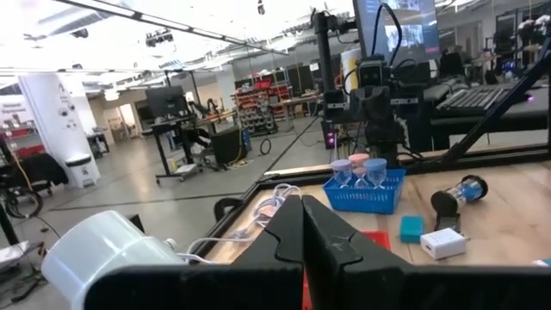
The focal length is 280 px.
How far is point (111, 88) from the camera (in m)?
5.504
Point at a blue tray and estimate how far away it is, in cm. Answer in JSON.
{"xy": [370, 201], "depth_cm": 54.8}
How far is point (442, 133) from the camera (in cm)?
94.1
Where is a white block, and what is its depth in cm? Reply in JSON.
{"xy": [442, 242], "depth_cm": 38.8}
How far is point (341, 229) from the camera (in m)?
0.076
